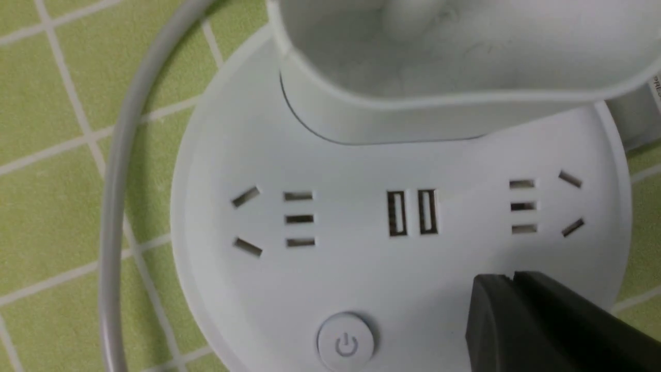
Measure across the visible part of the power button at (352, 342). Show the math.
Actual size ≈ 1.5 cm
Edge pixels: (317, 342), (374, 342)
Size in pixels = 374 − 317 = 57 px
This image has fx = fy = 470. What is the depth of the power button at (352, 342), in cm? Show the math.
Distance = focal length × actual size / size in pixels = 470 × 1.5 / 57 = 12.4 cm
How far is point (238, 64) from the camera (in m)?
0.127
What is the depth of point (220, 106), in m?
0.125
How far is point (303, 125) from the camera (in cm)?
12.6
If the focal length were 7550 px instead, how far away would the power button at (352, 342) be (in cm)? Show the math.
Distance = focal length × actual size / size in pixels = 7550 × 1.5 / 57 = 198.7 cm
